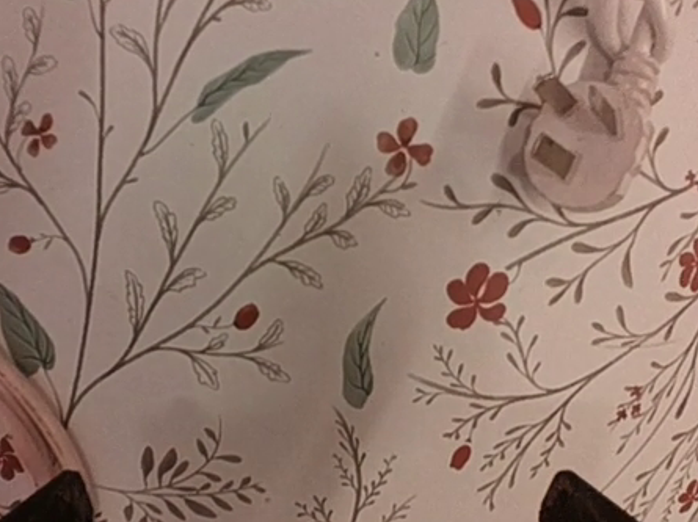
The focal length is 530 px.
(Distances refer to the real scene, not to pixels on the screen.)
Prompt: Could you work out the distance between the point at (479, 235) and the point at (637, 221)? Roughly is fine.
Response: 0.05 metres

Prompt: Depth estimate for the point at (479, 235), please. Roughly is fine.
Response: 0.14 metres

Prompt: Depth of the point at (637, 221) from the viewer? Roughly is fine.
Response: 0.15 metres

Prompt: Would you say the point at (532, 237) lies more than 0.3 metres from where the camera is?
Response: no

